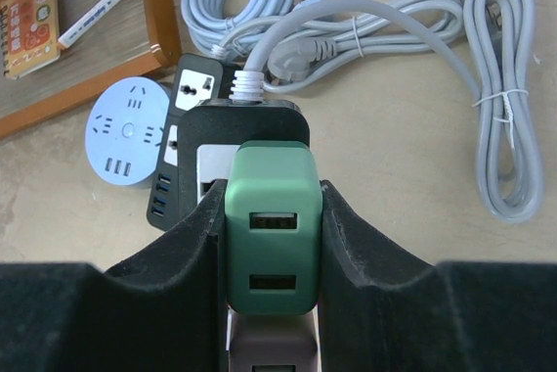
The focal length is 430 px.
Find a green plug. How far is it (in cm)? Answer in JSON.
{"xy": [273, 191], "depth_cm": 10.9}
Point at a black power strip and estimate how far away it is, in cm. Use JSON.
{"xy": [203, 75], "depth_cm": 35.7}
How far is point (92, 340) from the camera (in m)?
0.038
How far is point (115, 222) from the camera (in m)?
0.437
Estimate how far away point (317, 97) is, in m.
0.380
